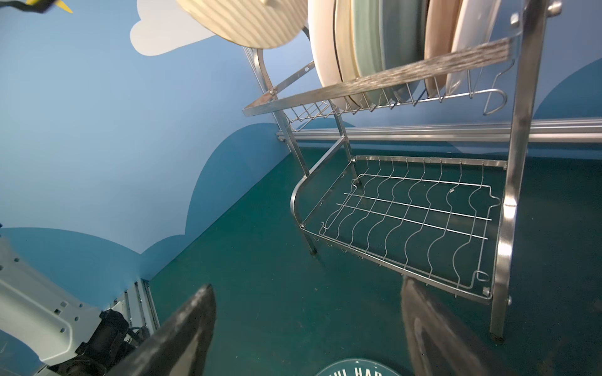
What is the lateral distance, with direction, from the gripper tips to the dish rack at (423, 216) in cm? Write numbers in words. right twenty-six centimetres
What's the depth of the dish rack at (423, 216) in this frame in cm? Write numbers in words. forty-four centimetres
